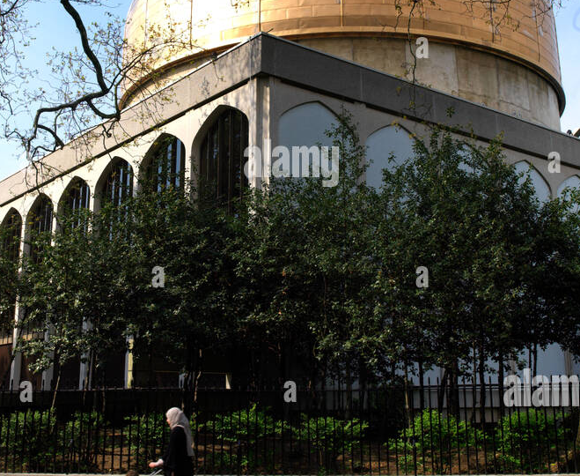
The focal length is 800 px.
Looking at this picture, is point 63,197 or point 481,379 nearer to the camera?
point 481,379

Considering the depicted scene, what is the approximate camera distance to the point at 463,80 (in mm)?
28668

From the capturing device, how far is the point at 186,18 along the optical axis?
1157 inches

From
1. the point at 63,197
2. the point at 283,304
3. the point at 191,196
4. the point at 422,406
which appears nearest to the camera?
the point at 422,406

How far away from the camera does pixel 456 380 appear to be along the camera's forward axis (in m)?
16.8

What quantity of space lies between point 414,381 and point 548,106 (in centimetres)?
1603

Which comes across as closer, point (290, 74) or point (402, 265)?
point (402, 265)

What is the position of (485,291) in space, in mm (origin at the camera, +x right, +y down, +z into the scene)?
(3508, 950, 14390)

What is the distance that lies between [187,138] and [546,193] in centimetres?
1350

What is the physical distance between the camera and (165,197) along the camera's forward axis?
17763mm

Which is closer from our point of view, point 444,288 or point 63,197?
point 444,288

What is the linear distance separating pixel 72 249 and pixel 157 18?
1712 centimetres

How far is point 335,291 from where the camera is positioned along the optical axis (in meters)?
15.9

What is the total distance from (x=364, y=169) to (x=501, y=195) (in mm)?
3723

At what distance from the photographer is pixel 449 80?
28.3 m

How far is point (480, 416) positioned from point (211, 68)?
1483cm

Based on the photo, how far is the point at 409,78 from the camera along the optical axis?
24.9 meters

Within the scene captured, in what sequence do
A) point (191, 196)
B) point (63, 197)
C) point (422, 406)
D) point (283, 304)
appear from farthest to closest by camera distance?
point (63, 197)
point (191, 196)
point (283, 304)
point (422, 406)

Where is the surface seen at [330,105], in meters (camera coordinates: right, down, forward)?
(1.17, -3.82, 22.89)

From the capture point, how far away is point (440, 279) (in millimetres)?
14915

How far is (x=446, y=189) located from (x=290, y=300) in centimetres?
385

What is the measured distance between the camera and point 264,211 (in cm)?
1724

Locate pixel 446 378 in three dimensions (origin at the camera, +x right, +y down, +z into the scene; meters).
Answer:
(2.98, 2.66, 15.31)
